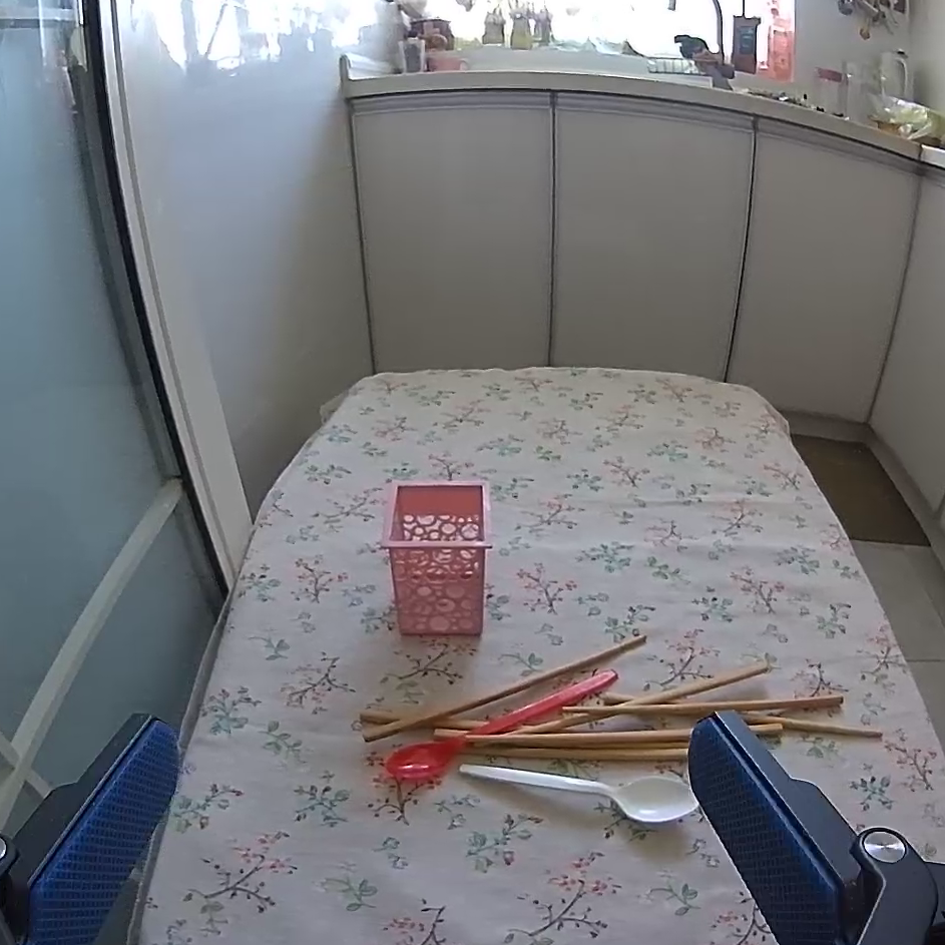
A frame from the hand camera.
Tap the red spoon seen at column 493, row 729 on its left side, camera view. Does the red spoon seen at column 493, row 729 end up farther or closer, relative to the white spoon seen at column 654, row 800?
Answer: closer
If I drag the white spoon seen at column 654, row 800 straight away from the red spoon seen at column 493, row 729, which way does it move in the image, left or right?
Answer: right
